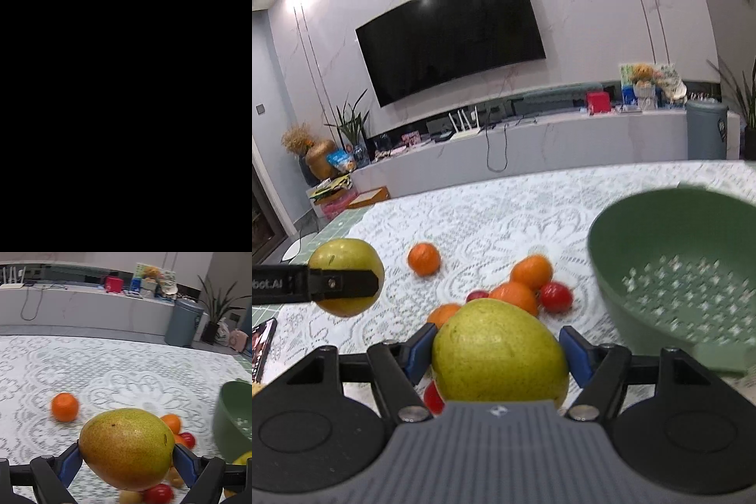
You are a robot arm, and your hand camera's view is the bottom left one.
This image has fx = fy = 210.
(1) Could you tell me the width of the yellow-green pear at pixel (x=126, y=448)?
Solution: Best guess: 2.4 inches.
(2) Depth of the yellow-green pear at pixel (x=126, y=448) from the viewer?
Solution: The yellow-green pear at pixel (x=126, y=448) sits about 4.6 inches away.
